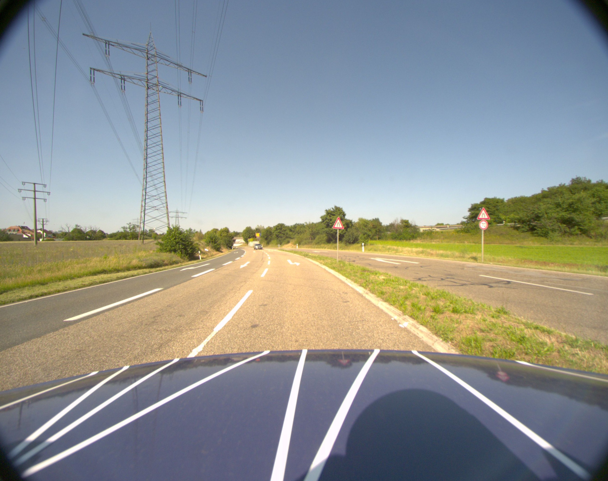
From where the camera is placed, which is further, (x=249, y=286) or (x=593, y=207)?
(x=593, y=207)

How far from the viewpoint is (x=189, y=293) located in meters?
7.51

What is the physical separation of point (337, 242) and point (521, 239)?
110ft

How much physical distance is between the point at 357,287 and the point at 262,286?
11.8 ft

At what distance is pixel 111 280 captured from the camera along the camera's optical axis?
10394 mm

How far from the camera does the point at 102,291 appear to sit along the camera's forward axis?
8.46 meters

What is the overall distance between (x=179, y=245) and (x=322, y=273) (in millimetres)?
20506

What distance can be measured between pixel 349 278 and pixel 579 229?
173ft

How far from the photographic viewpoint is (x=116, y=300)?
269 inches

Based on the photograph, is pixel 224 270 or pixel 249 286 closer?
pixel 249 286

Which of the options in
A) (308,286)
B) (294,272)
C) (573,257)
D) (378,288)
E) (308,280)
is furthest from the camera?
(573,257)

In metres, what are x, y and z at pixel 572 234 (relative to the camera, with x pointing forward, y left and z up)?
(36.09, -45.17, 1.37)

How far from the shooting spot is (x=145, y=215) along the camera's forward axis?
55020 mm

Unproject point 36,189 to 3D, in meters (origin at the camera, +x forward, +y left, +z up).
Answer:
(55.45, 69.67, 13.77)

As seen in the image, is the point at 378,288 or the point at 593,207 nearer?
the point at 378,288

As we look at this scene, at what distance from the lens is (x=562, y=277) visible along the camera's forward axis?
26.3 feet

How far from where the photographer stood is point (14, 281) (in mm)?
8355

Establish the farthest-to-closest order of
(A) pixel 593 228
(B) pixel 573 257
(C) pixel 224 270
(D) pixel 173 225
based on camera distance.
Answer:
(A) pixel 593 228 > (D) pixel 173 225 > (B) pixel 573 257 > (C) pixel 224 270

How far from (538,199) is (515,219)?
123 ft

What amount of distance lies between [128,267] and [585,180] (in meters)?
108

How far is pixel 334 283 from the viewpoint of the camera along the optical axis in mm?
8312

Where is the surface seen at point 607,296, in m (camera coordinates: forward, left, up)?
(5.56, -7.87, -1.39)

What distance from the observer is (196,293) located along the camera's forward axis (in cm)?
744
